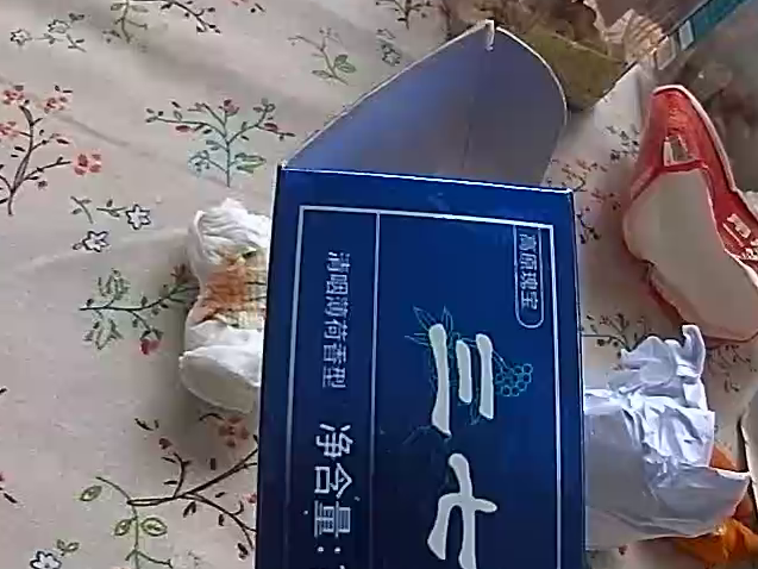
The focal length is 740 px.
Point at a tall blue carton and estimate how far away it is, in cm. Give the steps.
Location: (421, 407)
Edge pixels: (258, 514), (582, 514)
Size in the image = 582 − 258 = 324 px
True size ≈ 3.9 cm
Depth = focal length × true size / size in the image = 740 × 3.9 / 324 = 8.9 cm
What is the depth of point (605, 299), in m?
0.34
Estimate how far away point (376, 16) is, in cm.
33.4
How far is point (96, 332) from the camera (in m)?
0.22
